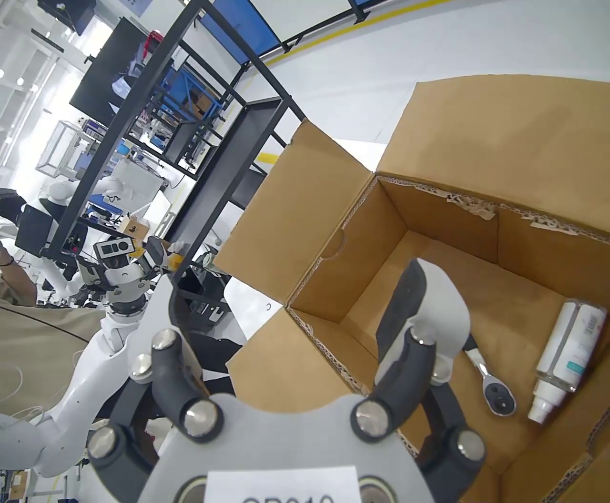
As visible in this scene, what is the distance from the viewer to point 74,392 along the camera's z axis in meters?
0.394

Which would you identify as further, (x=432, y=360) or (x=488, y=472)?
(x=488, y=472)

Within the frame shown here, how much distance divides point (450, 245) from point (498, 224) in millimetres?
144

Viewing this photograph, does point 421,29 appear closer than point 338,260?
No

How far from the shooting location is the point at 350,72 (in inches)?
78.49

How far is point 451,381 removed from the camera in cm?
29.9

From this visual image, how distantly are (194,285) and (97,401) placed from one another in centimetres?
92.0

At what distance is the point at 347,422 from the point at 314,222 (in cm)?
27.9

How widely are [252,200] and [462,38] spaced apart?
6.692ft

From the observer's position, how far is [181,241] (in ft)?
2.657

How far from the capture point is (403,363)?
2.69 inches

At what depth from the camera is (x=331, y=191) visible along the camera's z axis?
321 mm

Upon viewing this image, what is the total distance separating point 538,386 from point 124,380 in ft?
2.166

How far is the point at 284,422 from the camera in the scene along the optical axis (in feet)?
0.190

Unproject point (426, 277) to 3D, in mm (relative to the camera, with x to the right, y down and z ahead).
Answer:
(45, 11, 82)

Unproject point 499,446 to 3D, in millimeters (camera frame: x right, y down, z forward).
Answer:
(231, 231, 242)

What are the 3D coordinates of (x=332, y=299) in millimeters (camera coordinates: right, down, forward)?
(52, 89, 389)

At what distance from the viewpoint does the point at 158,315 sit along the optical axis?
8.8cm

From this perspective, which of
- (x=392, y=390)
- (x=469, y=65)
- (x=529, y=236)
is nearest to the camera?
(x=392, y=390)

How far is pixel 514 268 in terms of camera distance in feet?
0.931

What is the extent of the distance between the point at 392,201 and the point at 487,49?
5.605ft

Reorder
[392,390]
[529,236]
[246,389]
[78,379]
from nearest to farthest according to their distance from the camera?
[392,390], [529,236], [246,389], [78,379]

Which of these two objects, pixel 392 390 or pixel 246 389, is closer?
pixel 392 390
